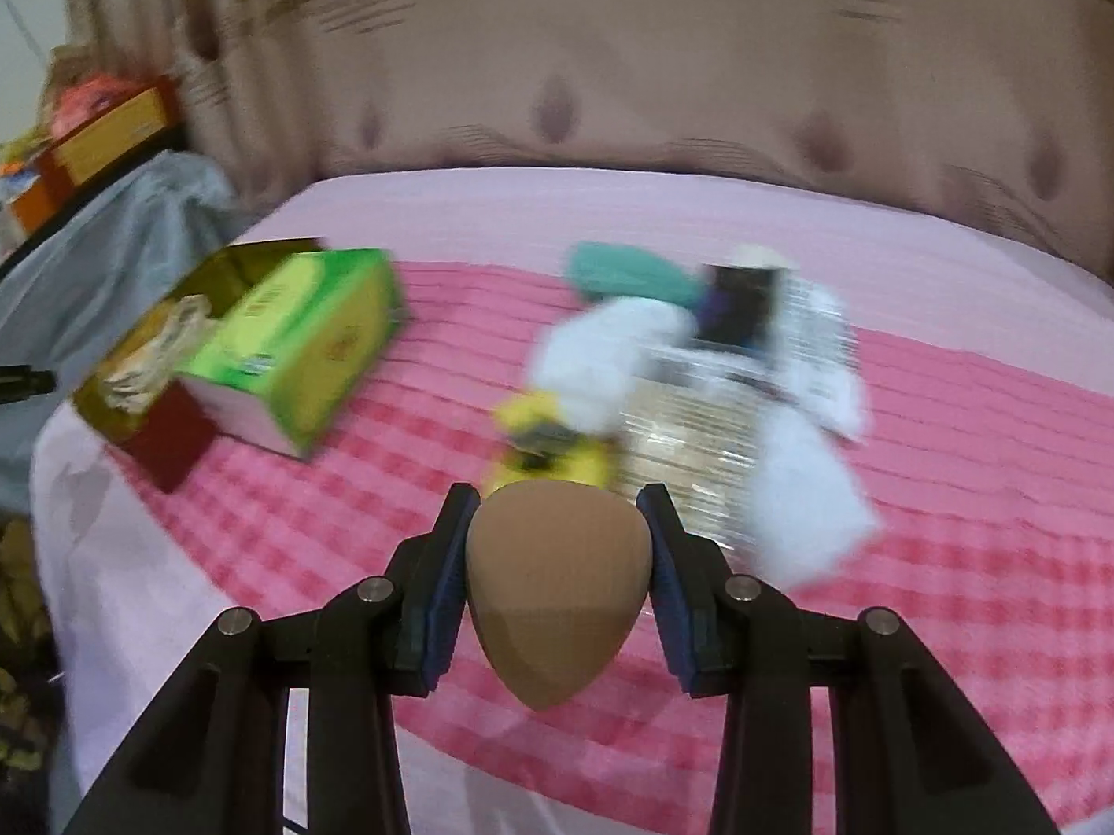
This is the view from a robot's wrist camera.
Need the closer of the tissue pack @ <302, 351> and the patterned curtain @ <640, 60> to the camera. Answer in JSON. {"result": "tissue pack"}
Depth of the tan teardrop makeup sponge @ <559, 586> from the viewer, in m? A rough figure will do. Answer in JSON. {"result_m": 0.09}
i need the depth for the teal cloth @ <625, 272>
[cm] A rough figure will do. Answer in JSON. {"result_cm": 26}
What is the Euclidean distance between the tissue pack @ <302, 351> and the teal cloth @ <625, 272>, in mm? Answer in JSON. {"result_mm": 176}
